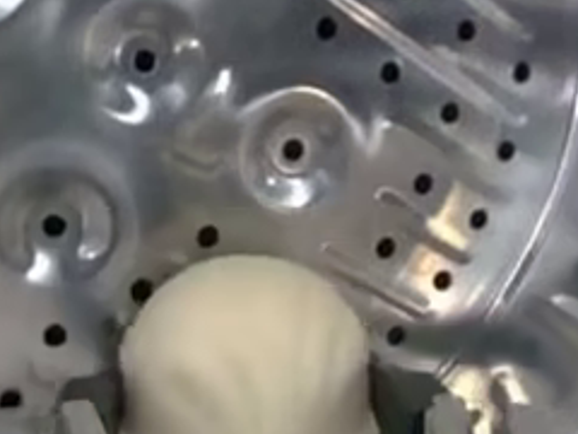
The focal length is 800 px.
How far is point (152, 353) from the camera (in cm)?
21.6
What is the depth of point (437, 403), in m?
0.192
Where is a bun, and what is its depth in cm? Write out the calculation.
Location: (239, 348)
Edge pixels: (119, 361), (369, 361)
Size in pixels = 369 − 119 = 250 px
Real size ≈ 7.0 cm
Distance = focal length × real size ÷ size in pixels = 800 × 7.0 ÷ 250 = 22.4 cm
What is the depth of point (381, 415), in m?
0.209
